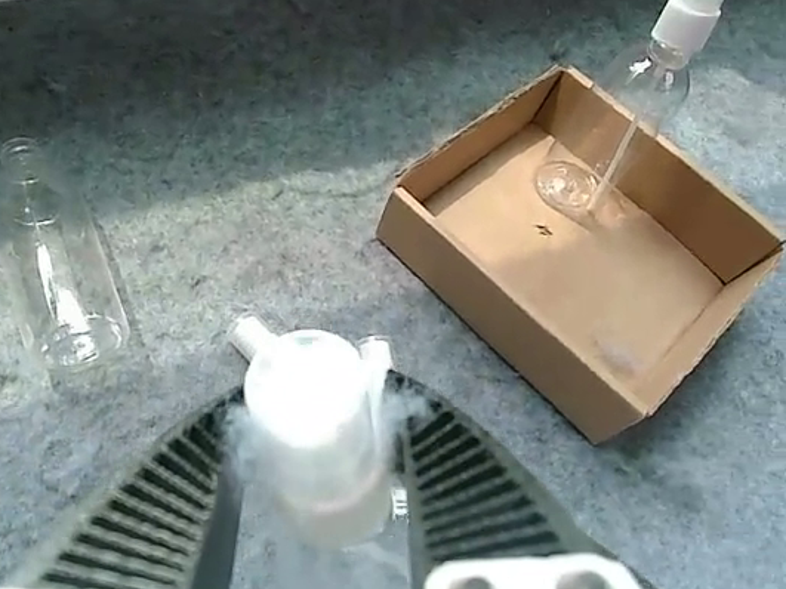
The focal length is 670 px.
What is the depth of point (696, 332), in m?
0.340
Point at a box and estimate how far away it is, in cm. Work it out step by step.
Location: (490, 324)
Endpoints: (465, 129), (704, 354)
Size in the image = √((704 - 465)² + (354 - 129)²) = 328 px
Real size ≈ 15.9 cm
Distance = focal length · real size / size in the image = 670 · 15.9 / 328 = 32.5 cm
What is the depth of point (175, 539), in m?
0.091
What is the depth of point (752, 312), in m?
0.373
